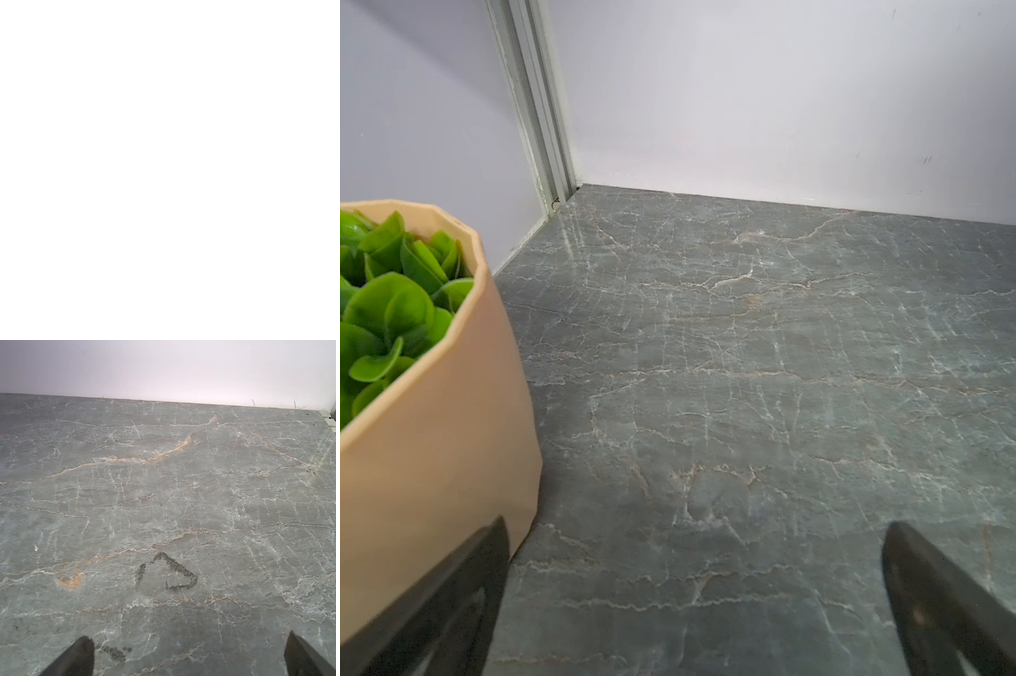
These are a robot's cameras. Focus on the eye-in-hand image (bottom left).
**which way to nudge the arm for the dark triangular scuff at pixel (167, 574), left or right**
left

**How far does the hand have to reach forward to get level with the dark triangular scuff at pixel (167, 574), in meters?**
0.08 metres

